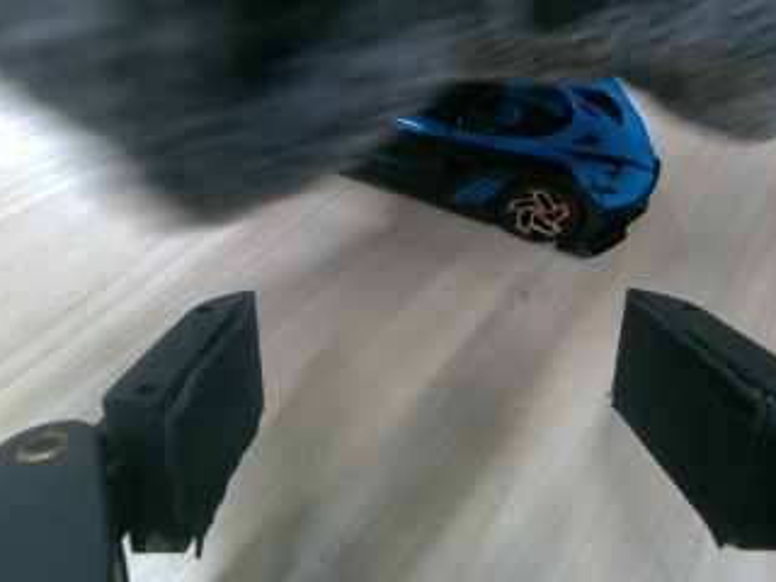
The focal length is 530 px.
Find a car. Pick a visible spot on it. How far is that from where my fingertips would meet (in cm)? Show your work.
Where the fingertips would meet: pixel (433, 326), depth ~ 11.4 cm
Car: pixel (529, 153), depth ~ 14.2 cm
Ahead = object depth - fingertip depth = 14.2 - 11.4 = 2.8 cm
Right of the fingertips ~ 2.9 cm
Down from the fingertips ~ -4.5 cm
Distance = sqrt(ahead**2 + right**2 + down**2) = sqrt(2.8**2 + 2.9**2 + (-4.5)**2) = 6.0 cm
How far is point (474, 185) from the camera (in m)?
0.151
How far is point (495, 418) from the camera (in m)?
0.125
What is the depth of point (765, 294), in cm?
15.8
